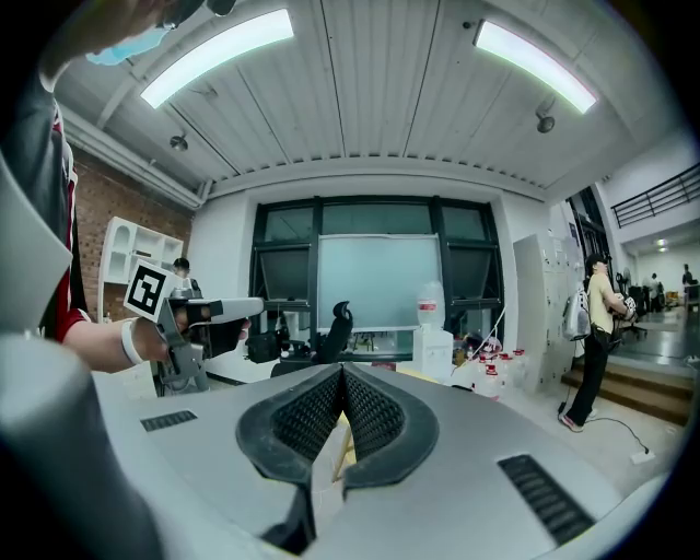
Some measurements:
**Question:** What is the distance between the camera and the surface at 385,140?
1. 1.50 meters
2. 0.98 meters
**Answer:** 1.

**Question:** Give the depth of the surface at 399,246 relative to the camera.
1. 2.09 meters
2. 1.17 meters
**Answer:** 1.

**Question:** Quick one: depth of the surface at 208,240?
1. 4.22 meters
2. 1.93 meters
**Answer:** 2.

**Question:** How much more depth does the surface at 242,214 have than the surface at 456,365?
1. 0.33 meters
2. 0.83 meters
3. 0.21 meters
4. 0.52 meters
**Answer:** 1.

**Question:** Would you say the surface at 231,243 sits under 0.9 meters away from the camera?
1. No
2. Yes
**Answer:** 1.

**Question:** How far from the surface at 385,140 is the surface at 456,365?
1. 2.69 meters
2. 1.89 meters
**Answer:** 1.

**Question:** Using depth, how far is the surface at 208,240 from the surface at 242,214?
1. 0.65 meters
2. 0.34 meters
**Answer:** 1.

